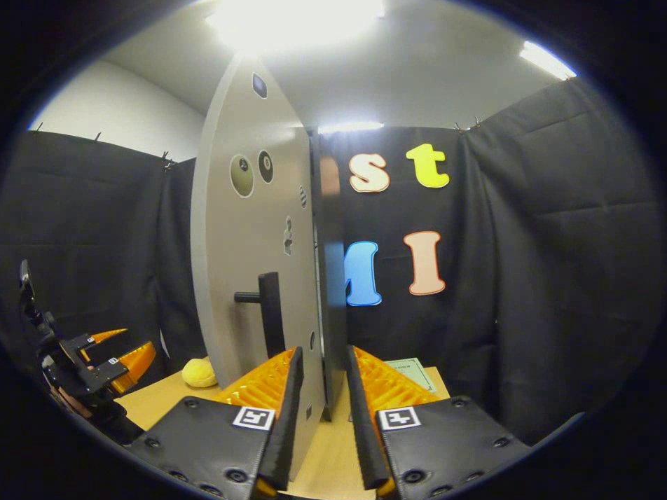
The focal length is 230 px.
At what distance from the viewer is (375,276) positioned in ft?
2.732

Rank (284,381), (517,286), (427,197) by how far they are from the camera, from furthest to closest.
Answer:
(427,197), (517,286), (284,381)

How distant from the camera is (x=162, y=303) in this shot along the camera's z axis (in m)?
0.617

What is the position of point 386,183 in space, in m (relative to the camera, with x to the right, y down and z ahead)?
(0.223, -0.319, 0.893)

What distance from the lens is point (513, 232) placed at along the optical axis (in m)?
0.644

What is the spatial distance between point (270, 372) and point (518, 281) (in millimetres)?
870

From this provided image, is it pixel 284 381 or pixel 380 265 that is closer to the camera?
pixel 284 381

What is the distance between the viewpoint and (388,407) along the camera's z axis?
66 millimetres

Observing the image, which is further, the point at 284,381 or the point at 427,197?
the point at 427,197

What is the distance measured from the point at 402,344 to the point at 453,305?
0.277m

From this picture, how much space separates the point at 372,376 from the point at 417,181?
3.156 ft

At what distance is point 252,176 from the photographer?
16.1cm

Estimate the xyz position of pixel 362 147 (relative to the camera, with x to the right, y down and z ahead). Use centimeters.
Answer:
(13.0, -50.9, 88.8)

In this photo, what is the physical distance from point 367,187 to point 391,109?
55.1 centimetres

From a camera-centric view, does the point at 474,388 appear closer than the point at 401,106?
Yes

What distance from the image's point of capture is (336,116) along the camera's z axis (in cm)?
97.2

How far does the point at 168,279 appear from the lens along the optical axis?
0.620m

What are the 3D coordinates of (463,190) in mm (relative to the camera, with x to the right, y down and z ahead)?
(580, -302, 855)

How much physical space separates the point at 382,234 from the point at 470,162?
0.594 metres

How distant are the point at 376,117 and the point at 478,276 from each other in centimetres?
96.8

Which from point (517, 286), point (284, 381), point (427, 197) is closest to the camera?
point (284, 381)

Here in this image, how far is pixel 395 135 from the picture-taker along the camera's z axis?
0.899 meters

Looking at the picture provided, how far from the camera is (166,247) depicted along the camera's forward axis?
61.4 centimetres
